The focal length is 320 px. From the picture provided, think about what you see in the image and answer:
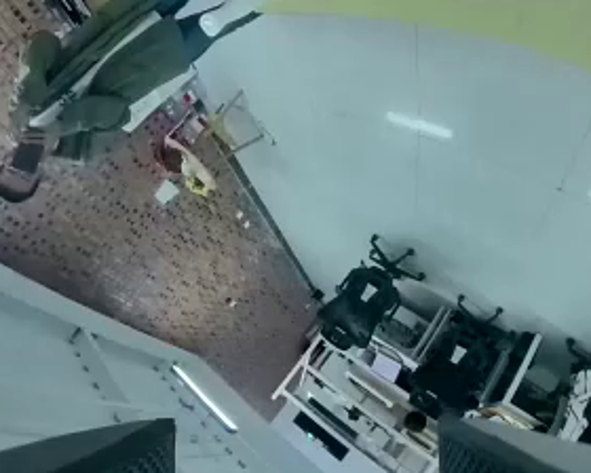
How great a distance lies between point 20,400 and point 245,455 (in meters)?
2.487

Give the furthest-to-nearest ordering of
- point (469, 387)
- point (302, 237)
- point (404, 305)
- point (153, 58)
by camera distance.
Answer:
point (302, 237), point (404, 305), point (469, 387), point (153, 58)

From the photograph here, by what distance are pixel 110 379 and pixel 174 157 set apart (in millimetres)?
2128

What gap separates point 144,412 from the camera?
2435 millimetres

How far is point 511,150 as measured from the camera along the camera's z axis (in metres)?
1.308

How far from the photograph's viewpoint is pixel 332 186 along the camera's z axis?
2.747 m

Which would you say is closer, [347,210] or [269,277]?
[347,210]

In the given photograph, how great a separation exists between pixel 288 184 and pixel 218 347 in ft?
9.915

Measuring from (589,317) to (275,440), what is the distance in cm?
359.1

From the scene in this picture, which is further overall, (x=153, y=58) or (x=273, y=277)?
(x=273, y=277)

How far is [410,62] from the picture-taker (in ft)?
4.435

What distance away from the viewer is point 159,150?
254.9 centimetres

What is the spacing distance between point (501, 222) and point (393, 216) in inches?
34.91

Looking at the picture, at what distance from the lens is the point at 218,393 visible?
410.0 centimetres

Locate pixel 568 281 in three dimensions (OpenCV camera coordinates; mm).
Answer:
(1641, 231, 1548)

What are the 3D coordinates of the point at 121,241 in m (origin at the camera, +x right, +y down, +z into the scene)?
(-1.772, 0.024, 3.044)

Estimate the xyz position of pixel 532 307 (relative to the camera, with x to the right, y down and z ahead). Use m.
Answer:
(1.742, 0.480, 1.970)

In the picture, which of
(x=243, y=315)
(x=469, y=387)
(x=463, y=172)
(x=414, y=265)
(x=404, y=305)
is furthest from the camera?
(x=243, y=315)

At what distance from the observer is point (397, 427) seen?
2972 millimetres

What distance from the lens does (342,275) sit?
175.27 inches

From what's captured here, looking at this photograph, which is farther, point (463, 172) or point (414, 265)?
point (414, 265)

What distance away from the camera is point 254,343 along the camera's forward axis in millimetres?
5503

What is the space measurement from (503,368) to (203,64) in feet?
12.473
